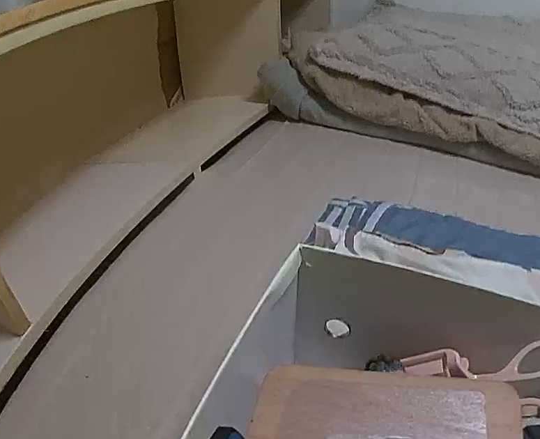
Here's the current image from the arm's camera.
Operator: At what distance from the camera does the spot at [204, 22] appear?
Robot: Close to 85.9 centimetres.
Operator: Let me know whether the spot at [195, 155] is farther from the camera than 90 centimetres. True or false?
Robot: False.
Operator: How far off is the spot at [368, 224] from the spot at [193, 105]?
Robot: Estimated: 57.5 centimetres.
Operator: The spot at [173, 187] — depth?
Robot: Depth: 59.2 centimetres.
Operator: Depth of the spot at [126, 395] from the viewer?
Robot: Roughly 33.0 centimetres.
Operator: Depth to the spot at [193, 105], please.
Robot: The depth is 91.6 centimetres.
